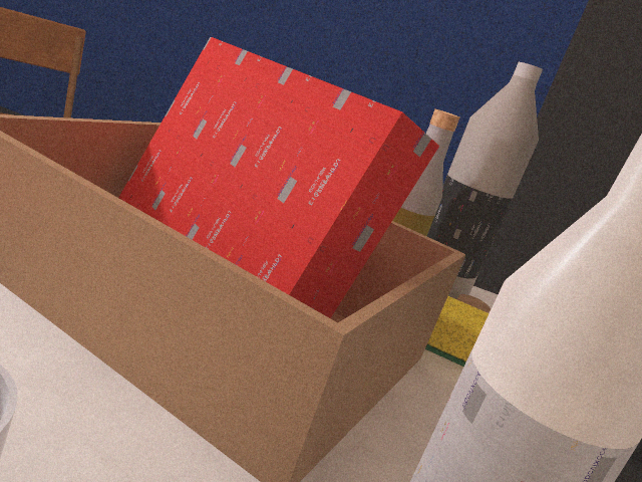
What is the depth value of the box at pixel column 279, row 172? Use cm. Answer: 42.8 centimeters.
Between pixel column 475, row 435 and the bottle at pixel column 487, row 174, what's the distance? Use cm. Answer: 48.3 centimeters.
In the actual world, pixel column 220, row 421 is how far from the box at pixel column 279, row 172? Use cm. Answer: 19.0 centimeters.
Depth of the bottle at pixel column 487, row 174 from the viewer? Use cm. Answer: 66.8 centimeters.
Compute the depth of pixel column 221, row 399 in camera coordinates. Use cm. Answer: 34.8 centimeters.
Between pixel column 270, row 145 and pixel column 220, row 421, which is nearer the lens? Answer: Pixel column 220, row 421.
